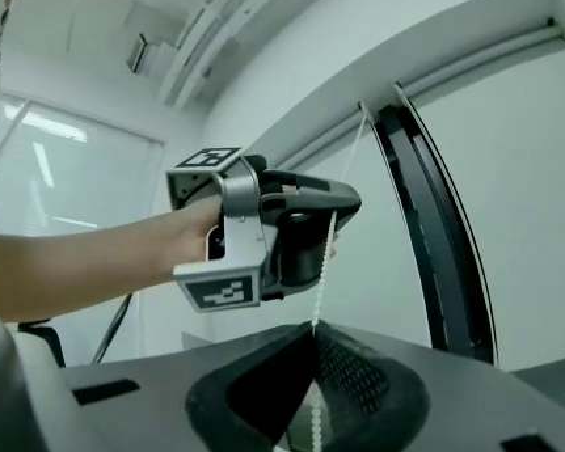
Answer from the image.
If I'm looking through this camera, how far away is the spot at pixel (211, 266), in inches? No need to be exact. 5
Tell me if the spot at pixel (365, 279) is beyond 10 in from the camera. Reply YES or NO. YES
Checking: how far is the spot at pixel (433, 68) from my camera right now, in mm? 437
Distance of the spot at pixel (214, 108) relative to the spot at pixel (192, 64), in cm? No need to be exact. 43
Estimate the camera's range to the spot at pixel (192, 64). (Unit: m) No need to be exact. 1.35
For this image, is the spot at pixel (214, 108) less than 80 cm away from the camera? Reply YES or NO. NO
